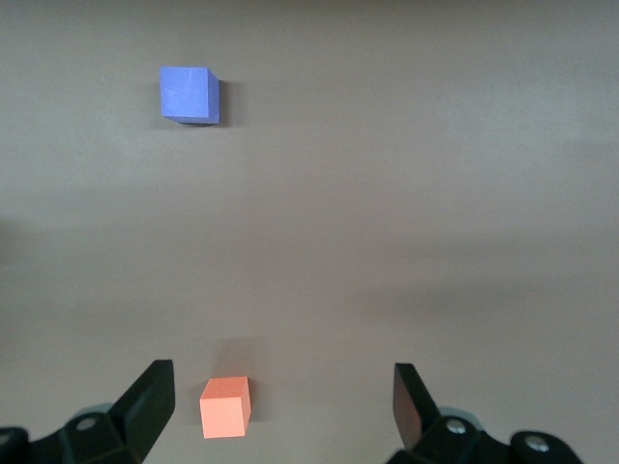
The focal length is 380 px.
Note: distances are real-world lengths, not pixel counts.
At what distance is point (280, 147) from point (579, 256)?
0.490 meters

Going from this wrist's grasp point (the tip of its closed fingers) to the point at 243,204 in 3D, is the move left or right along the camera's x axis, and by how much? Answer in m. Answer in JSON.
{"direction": "left", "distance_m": 0.090}

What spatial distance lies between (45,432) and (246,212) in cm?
49.0

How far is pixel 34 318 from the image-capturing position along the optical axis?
57.1 centimetres

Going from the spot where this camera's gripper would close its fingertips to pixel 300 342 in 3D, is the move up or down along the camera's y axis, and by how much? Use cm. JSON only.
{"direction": "down", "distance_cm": 11.2}

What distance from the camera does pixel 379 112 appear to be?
53.4 centimetres

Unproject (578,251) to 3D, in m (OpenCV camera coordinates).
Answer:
(0.413, 0.028, 0.574)

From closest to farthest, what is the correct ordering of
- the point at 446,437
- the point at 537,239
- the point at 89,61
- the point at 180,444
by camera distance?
the point at 446,437, the point at 89,61, the point at 537,239, the point at 180,444

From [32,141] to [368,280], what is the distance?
1.736 feet

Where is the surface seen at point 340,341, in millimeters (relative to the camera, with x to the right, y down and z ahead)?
(46, 170, 588)

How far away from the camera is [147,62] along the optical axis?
516 millimetres

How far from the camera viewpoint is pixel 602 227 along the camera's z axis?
56.8 centimetres

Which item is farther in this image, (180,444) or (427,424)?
(180,444)

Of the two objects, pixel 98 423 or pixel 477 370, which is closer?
pixel 98 423

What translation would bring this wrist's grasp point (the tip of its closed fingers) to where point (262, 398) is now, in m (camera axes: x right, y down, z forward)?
(-0.069, 0.207, 0.438)

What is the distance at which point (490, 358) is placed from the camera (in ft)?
1.963

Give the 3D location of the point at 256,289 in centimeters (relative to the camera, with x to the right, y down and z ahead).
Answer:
(-8.4, 8.5, 57.2)

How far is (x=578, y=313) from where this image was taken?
0.590m

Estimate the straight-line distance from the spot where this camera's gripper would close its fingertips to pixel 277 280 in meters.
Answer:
0.409

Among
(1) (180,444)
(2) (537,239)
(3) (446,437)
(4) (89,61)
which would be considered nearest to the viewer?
(3) (446,437)

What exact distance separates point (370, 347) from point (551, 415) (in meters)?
0.331

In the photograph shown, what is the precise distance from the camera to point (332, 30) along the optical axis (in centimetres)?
51.5

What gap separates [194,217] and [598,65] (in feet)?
2.037

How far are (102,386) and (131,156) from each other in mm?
368

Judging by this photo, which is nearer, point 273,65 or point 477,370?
point 273,65

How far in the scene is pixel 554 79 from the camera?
532mm

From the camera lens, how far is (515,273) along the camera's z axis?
577mm
